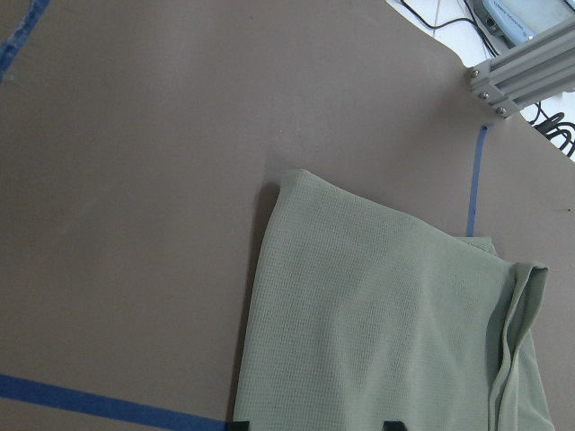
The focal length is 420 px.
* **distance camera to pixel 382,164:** 372mm
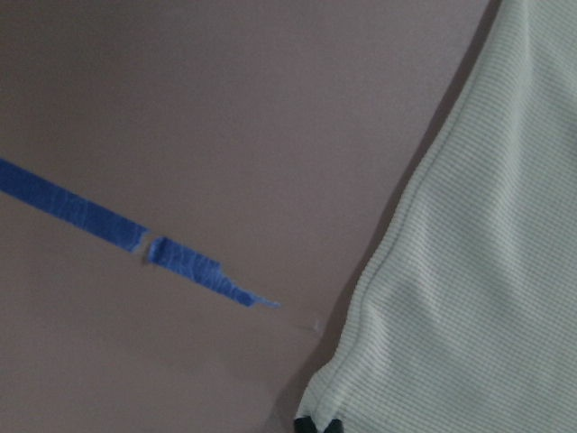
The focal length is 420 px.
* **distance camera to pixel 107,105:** 148mm
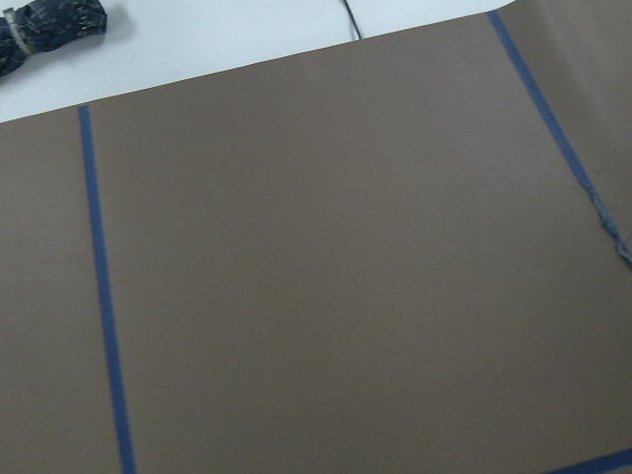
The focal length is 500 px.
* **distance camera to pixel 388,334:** 379mm
